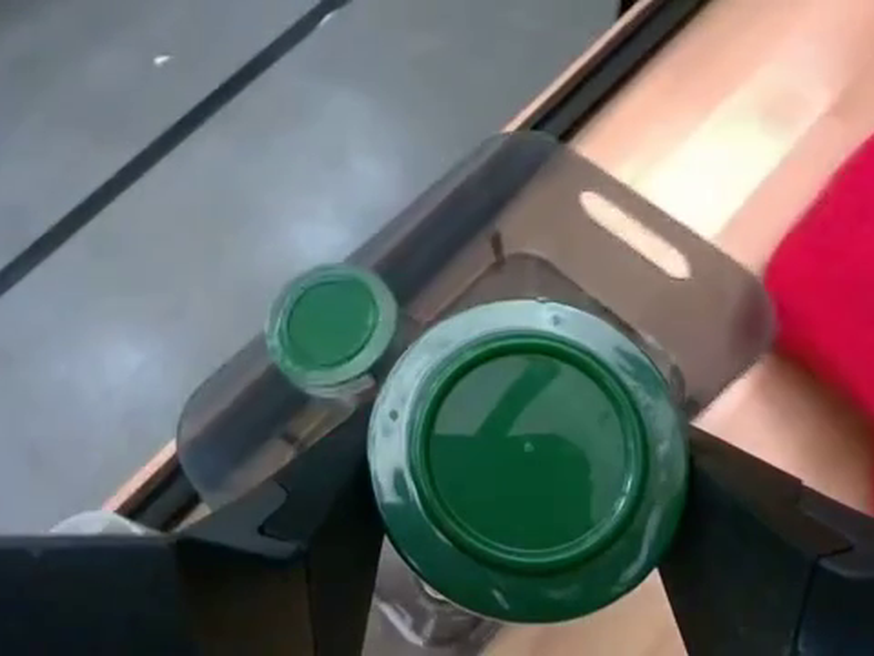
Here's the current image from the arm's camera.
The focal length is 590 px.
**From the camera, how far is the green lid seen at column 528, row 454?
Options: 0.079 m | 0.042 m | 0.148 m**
0.079 m

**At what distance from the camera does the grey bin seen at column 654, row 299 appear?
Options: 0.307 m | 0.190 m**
0.307 m

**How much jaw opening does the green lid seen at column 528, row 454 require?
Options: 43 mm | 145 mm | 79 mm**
43 mm

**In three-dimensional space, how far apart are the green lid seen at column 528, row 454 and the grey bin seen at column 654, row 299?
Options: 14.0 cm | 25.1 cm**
25.1 cm

